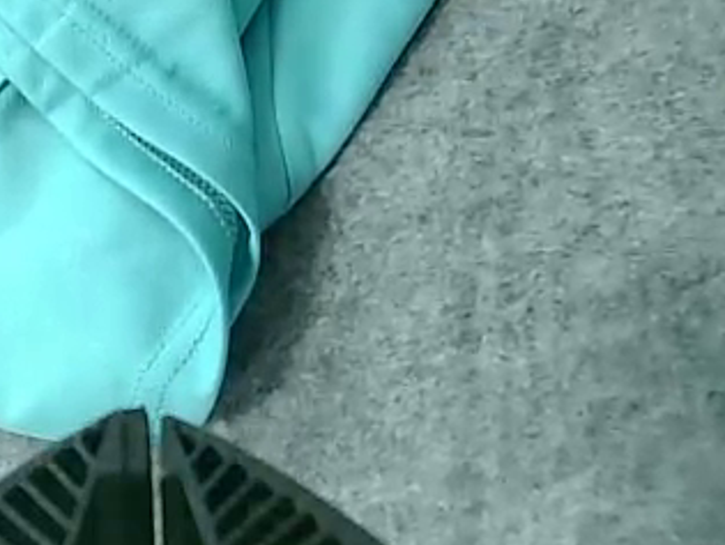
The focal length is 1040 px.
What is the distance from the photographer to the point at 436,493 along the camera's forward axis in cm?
21.7

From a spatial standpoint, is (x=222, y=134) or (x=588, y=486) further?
(x=222, y=134)

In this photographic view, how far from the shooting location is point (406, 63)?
25.7 cm

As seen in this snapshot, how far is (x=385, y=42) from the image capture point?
252mm

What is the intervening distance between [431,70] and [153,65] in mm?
67

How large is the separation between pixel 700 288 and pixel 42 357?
0.142 meters

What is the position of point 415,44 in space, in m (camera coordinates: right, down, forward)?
(0.013, -0.056, 0.258)

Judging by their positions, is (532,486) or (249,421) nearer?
(532,486)

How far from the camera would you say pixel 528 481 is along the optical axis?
0.211 metres

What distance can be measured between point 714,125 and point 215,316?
109mm

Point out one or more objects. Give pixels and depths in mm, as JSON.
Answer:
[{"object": "teal shirt", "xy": [148, 56], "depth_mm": 245}]

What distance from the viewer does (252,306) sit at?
0.828ft

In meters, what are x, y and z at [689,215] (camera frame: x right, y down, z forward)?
(0.063, -0.011, 0.216)

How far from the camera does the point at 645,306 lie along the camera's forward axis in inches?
8.40

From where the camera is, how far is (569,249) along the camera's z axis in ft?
0.735

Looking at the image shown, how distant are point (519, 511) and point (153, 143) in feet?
0.369

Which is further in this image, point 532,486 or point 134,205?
point 134,205

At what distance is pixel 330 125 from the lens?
0.252 meters
